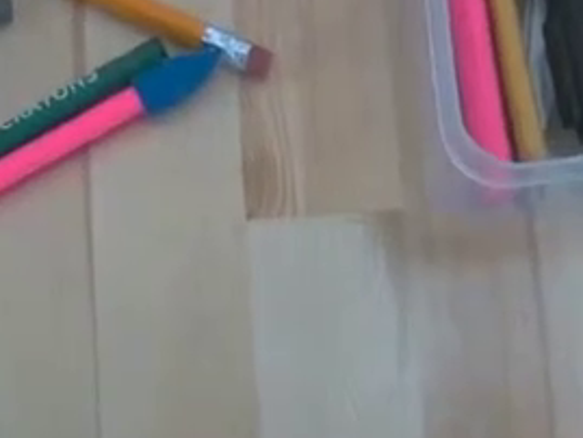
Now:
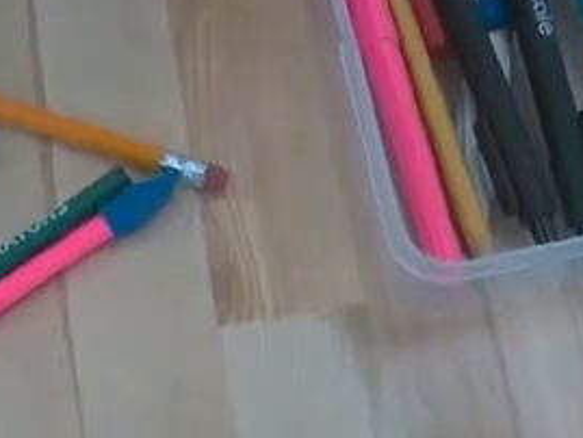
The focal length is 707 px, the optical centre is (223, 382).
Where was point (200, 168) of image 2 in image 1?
[244, 48]
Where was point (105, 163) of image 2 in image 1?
[141, 33]
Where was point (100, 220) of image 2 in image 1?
[132, 92]
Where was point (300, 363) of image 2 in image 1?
[328, 265]
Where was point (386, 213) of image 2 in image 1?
[437, 116]
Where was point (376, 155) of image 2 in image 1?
[432, 51]
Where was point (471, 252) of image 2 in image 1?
[522, 159]
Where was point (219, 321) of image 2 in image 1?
[248, 216]
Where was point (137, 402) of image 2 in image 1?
[154, 290]
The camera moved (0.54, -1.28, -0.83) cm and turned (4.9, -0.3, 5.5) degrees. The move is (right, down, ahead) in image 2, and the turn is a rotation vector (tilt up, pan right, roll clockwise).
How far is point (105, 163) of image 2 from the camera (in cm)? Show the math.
Match in image 1: (141, 33)
Lens distortion: small
Without the rotation = (141, 33) rotated by (-4.9, 0.3, -5.5) degrees = (119, 114)
Disparity in y = 114 - 163 = -49 px
Pixels from centre = 114 - 382 = -268 px
Depth = (focal length * move down - pixels from centre * move ahead) / disparity = (707 * (-1.28) - (-268) * (-0.83)) / (-49) = (-904.96 - 222.44) / (-49) = -1127.4 / (-49) = 23.0 cm
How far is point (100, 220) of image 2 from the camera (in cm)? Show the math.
Match in image 1: (132, 92)
Lens distortion: small
Without the rotation = (132, 92) rotated by (-4.9, 0.3, -5.5) degrees = (115, 170)
Disparity in y = 170 - 220 = -50 px
Pixels from centre = 170 - 382 = -212 px
Depth = (focal length * move down - pixels from centre * move ahead) / disparity = (707 * (-1.28) - (-212) * (-0.83)) / (-50) = (-904.96 - 175.96) / (-50) = -1080.92 / (-50) = 21.6 cm
